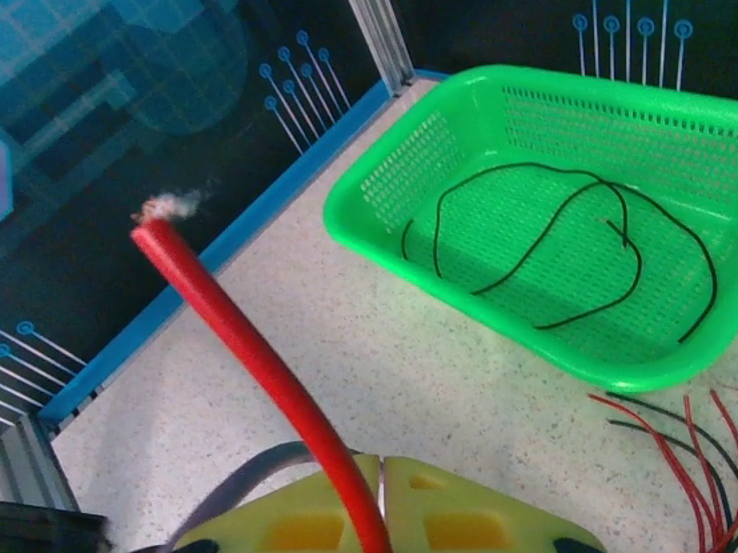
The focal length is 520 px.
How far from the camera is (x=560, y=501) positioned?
0.37 meters

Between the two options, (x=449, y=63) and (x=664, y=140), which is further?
(x=449, y=63)

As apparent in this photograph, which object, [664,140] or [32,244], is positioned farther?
[32,244]

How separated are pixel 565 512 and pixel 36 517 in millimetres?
326

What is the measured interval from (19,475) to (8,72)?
44.9 cm

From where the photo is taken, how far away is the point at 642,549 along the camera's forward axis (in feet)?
1.10

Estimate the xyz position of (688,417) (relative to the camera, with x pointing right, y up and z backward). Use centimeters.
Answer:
(23.2, -10.3, -37.1)

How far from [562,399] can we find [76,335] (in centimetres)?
59.8

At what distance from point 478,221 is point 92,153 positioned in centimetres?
45.0

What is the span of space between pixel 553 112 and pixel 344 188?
0.742ft

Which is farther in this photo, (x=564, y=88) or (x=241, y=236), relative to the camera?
(x=241, y=236)

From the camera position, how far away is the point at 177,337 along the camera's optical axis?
0.64 m

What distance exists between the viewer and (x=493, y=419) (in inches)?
16.87

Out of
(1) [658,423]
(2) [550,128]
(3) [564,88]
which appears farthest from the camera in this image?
(2) [550,128]

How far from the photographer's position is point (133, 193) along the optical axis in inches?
25.95

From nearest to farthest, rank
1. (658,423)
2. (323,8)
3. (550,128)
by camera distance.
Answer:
(658,423) < (550,128) < (323,8)

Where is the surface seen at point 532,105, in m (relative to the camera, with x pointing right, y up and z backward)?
(0.170, 0.177, -0.543)

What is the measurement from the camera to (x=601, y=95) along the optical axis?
47.7 cm

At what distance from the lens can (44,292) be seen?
2.076 ft

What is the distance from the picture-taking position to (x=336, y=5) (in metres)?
0.75

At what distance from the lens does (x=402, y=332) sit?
1.701 ft

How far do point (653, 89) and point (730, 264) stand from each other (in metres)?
0.16

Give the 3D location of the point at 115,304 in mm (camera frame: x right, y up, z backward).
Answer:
(-339, -38, -698)
